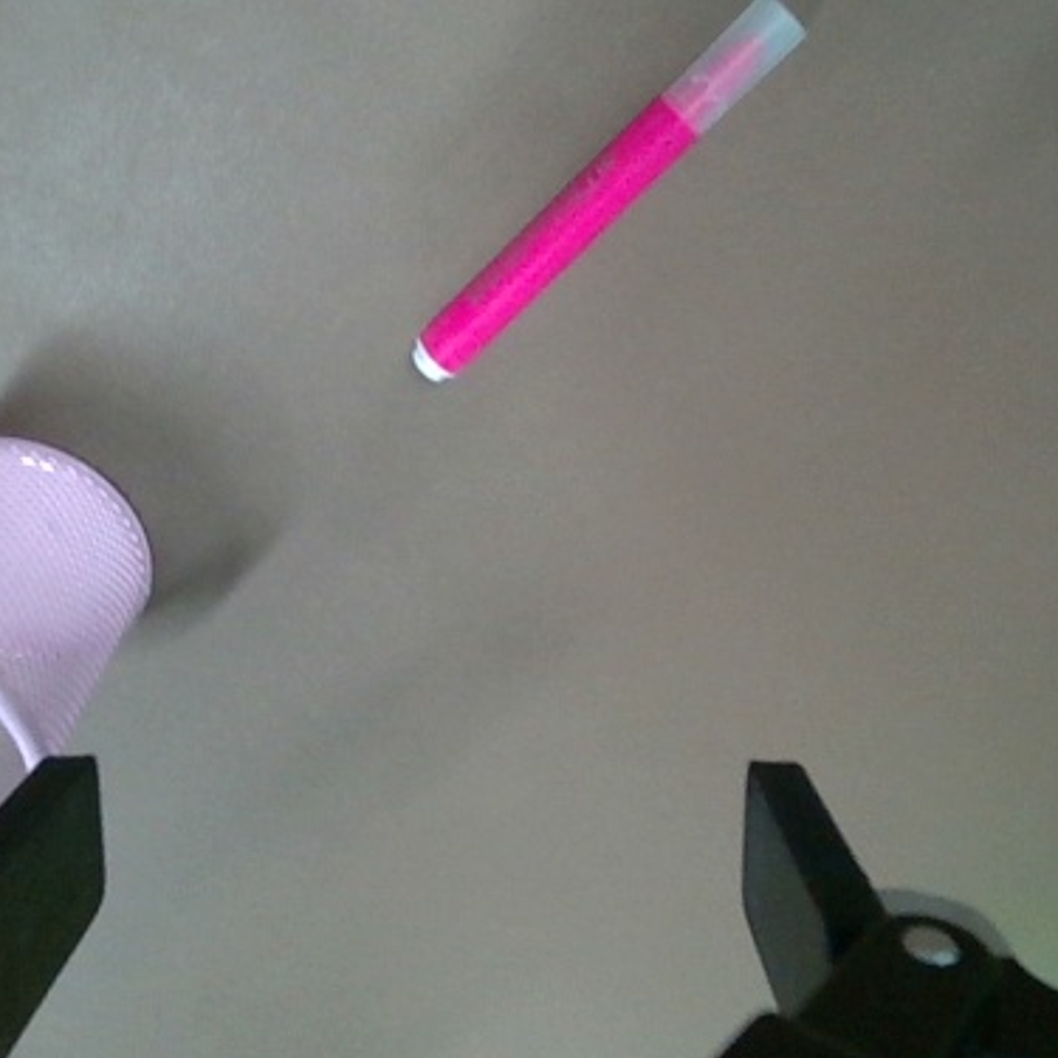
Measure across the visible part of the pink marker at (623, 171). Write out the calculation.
True size: about 13.3 cm
Edges: (421, 370), (785, 13)
Size in the image = sqrt((785 - 421)^2 + (370 - 13)^2) = 510 px
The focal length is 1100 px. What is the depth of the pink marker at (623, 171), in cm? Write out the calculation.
Distance from the camera = focal length * true size / size in the image = 1100 * 13.3 / 510 = 28.7 cm
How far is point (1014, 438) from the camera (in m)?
0.324
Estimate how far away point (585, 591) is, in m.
0.350
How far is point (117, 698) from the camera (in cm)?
37.3
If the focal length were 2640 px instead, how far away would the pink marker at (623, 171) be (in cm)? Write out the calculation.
Distance from the camera = focal length * true size / size in the image = 2640 * 13.3 / 510 = 68.8 cm
